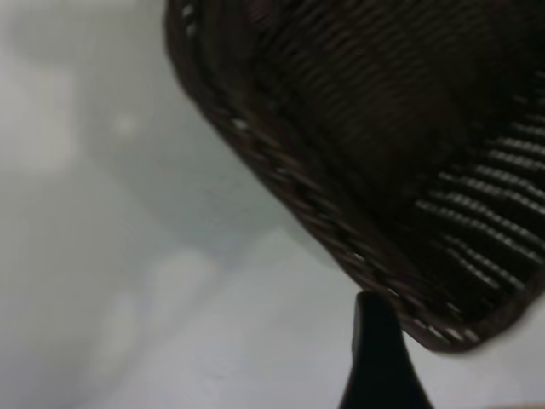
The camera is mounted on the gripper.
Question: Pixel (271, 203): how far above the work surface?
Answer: Approx. 0.0 inches.

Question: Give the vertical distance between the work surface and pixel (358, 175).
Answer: Approx. 0.6 inches.

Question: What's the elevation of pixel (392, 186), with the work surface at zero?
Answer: Approx. 0.6 inches.

